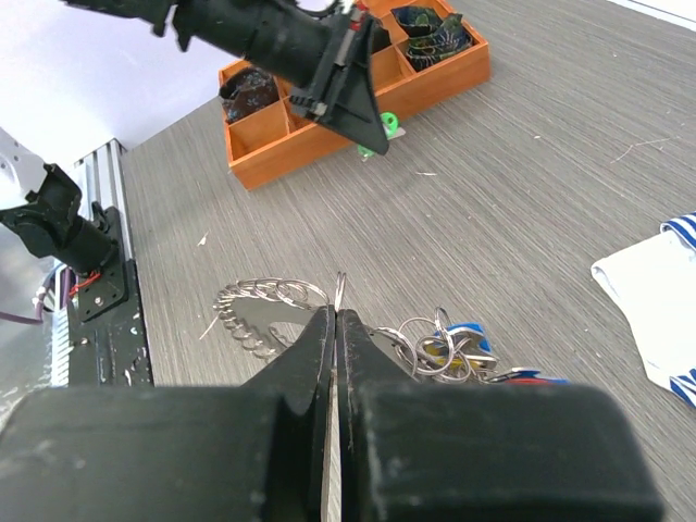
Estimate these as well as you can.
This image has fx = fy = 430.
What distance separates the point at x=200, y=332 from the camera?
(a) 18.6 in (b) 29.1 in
a
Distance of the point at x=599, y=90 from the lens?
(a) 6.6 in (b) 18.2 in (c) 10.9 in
b
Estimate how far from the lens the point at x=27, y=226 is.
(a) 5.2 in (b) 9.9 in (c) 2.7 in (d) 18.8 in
d
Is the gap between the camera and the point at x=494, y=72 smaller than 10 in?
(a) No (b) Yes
a
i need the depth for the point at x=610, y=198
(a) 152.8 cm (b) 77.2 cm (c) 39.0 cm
c
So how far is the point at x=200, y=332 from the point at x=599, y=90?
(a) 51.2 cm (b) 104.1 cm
a
